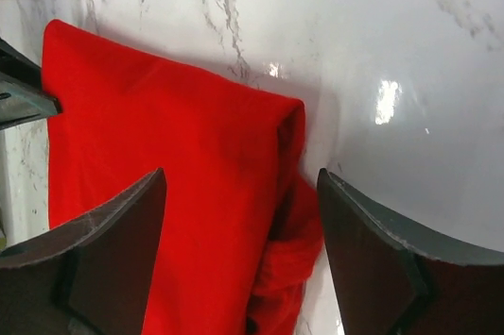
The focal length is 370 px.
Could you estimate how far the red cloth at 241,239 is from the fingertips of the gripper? 2.7cm
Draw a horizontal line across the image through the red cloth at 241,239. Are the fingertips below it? no
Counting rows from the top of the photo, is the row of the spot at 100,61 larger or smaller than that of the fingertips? smaller
